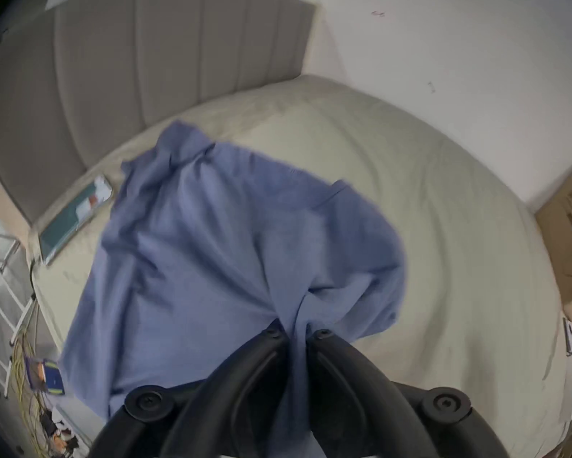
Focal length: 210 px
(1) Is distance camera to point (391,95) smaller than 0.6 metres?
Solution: No
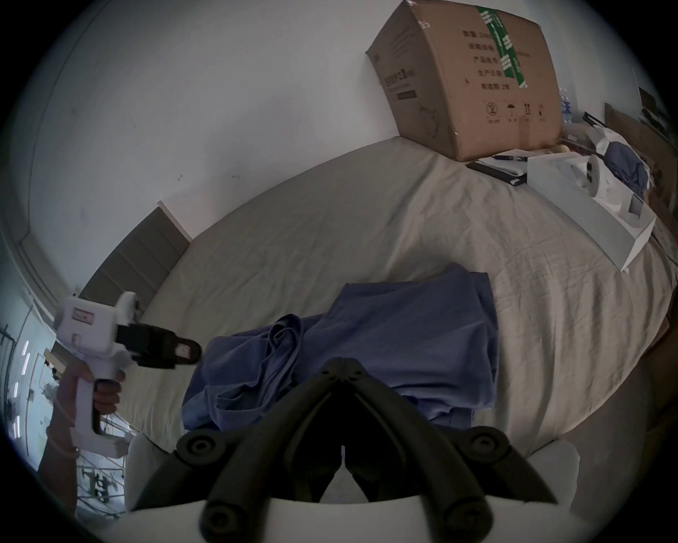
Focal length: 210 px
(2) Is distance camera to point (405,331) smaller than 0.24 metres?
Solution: Yes
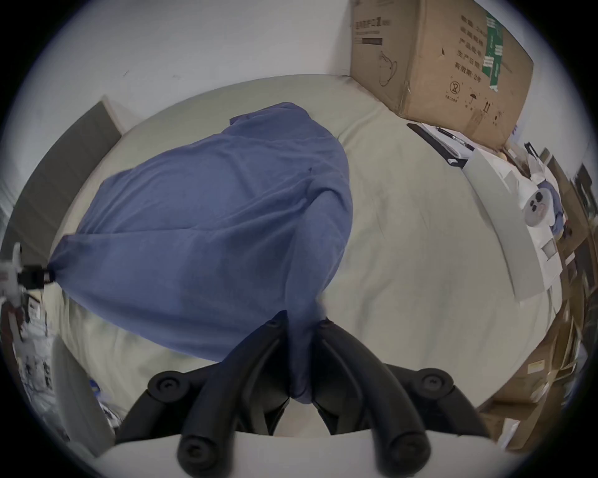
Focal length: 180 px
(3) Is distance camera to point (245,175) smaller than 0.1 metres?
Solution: No
